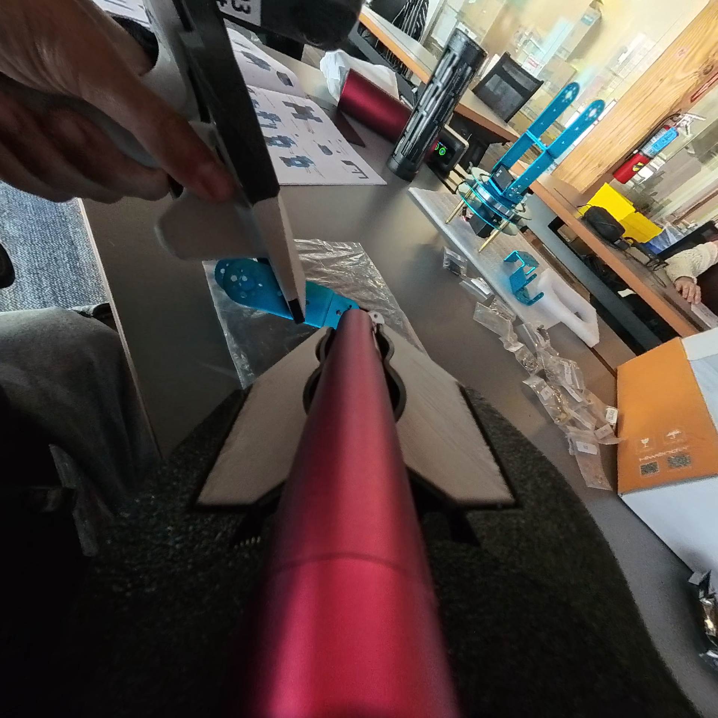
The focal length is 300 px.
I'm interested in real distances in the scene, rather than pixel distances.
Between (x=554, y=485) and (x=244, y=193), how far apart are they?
0.160 meters

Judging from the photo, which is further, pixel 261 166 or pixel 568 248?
pixel 568 248

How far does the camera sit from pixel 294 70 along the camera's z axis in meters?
0.566

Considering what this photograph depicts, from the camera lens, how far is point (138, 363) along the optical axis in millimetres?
170

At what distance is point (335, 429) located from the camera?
70mm

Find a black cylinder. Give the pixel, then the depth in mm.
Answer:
[435, 105], 444 mm

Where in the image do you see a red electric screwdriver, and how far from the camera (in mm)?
(341, 505), 54 mm

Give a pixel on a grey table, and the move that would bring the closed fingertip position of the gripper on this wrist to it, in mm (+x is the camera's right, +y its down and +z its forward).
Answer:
[447,279], offset (116, -88, 241)

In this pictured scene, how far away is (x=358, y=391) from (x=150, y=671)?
2.33 inches

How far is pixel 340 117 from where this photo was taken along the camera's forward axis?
0.537m

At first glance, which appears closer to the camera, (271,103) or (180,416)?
(180,416)

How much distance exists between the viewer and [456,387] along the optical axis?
0.095m

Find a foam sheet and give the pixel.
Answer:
(562,305)

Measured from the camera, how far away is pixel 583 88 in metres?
3.160

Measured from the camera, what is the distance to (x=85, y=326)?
12.61 inches

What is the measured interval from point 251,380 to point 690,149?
4.781m

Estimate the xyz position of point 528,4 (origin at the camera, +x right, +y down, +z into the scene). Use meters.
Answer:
(1.865, -3.901, 3.313)

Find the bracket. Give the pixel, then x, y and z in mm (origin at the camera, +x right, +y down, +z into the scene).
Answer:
(260, 291), at (-55, -38, 169)

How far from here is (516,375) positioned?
344mm

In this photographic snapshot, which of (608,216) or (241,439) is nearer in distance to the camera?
(241,439)

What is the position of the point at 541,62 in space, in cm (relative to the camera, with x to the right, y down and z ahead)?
(203.2, -329.7, 335.1)

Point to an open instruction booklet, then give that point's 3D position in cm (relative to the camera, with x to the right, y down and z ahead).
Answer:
(307, 147), at (-7.1, -29.0, 41.4)

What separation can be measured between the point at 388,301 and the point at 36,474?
0.932ft
